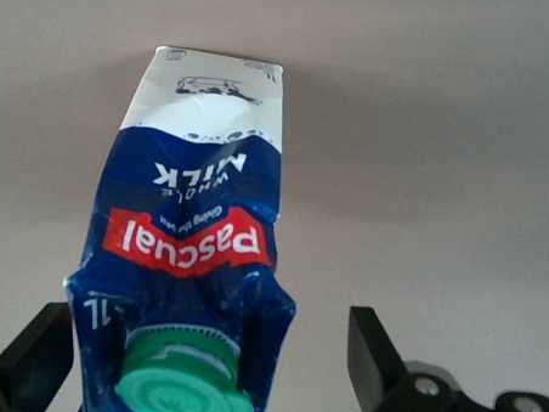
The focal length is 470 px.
**Question:** how far to the green cap @ column 186, row 396 from the fingertips
Measure in cm. A rough figure will do. Spell it out.
**Answer:** five centimetres

